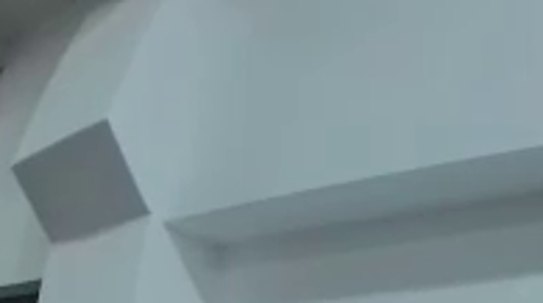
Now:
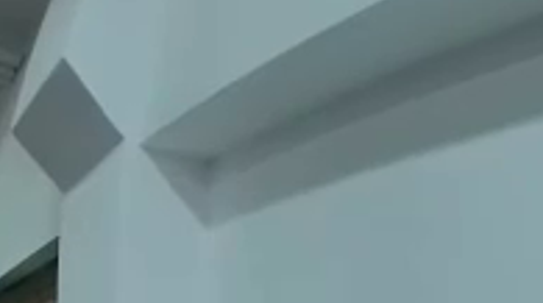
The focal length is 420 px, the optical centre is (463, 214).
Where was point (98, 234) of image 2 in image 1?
[99, 297]
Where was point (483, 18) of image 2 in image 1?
[519, 182]
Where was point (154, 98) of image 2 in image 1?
[187, 182]
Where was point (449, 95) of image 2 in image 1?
[479, 239]
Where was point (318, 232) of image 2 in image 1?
out of view
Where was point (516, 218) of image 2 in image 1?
out of view
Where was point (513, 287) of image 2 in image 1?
out of view
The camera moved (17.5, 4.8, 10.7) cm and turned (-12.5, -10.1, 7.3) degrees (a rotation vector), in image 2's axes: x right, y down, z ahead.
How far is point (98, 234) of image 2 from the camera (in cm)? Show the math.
Match in image 1: (99, 297)
Lens distortion: too large to triangulate
Depth by eye ~ 67.0 cm
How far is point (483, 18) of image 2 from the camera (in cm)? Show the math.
Match in image 1: (519, 182)
Lens distortion: too large to triangulate
Depth by eye ~ 55.4 cm
